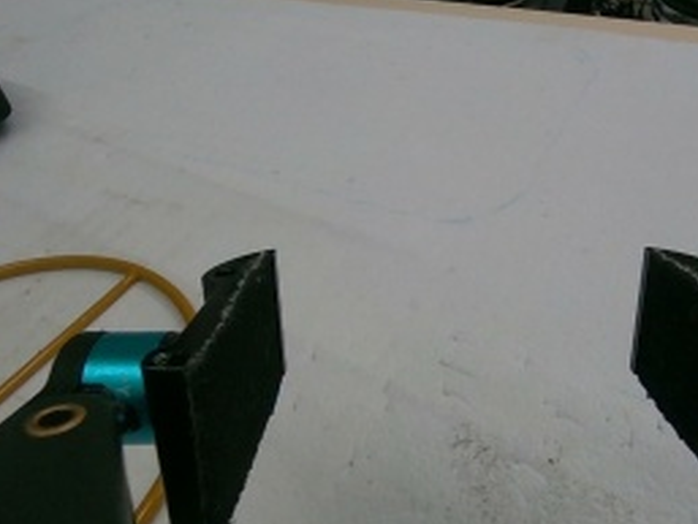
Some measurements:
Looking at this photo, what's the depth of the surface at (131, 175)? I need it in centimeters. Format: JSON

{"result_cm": 30.0}

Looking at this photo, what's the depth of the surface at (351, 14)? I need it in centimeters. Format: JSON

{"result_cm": 42.8}

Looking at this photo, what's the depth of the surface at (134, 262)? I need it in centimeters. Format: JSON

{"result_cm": 24.8}

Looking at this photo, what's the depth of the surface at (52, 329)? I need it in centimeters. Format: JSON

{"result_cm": 22.1}

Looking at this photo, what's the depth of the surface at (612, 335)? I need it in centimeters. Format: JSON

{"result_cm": 18.5}

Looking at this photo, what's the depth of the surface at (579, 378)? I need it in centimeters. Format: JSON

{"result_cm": 17.5}

